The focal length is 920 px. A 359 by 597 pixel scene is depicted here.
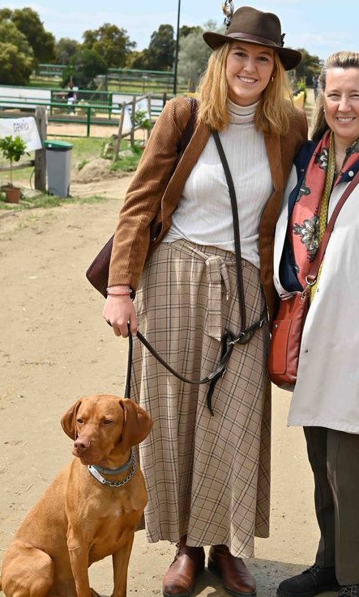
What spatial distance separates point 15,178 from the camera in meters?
16.8

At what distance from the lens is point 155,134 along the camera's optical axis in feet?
11.2

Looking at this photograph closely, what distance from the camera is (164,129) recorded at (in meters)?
3.38

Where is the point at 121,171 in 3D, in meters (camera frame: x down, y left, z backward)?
(-2.59, 1.19, -18.79)

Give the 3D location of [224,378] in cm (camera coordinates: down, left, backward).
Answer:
(30, -17, -346)

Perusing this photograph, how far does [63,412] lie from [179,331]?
217 centimetres

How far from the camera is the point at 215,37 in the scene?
11.1 feet

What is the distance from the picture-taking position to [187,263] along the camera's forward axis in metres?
3.41

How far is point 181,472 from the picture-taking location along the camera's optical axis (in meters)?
3.58

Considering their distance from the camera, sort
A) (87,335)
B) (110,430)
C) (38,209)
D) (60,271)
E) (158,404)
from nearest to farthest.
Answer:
(110,430)
(158,404)
(87,335)
(60,271)
(38,209)

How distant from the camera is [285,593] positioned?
3.62 m

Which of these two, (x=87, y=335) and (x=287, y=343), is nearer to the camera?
(x=287, y=343)

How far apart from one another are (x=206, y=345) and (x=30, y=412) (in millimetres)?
2311

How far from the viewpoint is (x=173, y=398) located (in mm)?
3485

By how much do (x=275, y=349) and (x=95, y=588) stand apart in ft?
3.99

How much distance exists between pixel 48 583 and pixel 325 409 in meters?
1.14

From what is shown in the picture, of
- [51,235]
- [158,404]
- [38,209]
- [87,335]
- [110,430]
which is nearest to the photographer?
[110,430]

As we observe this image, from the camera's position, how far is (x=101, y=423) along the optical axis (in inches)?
116

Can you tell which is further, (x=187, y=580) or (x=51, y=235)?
(x=51, y=235)

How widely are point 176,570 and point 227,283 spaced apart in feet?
3.92

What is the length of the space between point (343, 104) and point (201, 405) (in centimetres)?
123

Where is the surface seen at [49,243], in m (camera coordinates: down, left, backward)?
(-0.64, 1.51, -10.71)
